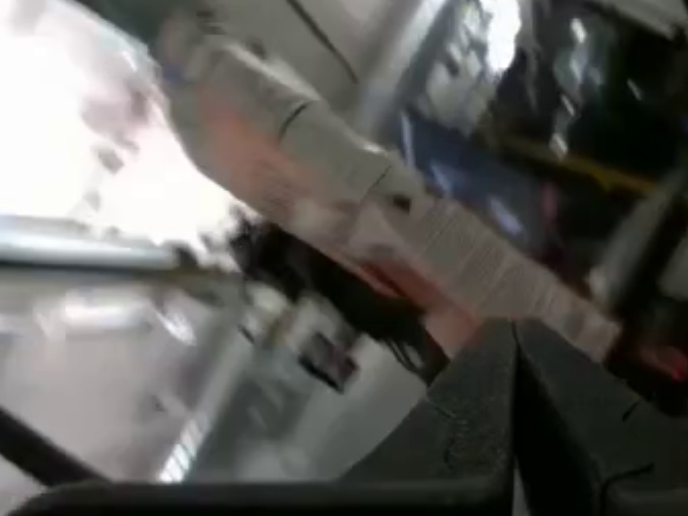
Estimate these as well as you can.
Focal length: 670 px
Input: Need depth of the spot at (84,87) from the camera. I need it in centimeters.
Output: 291.1 centimeters
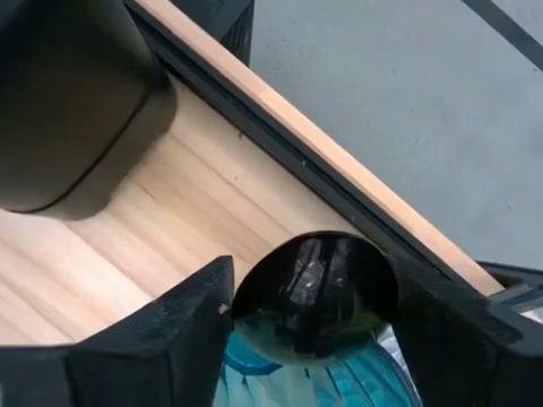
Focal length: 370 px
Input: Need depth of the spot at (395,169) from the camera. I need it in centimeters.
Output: 117.1 centimeters
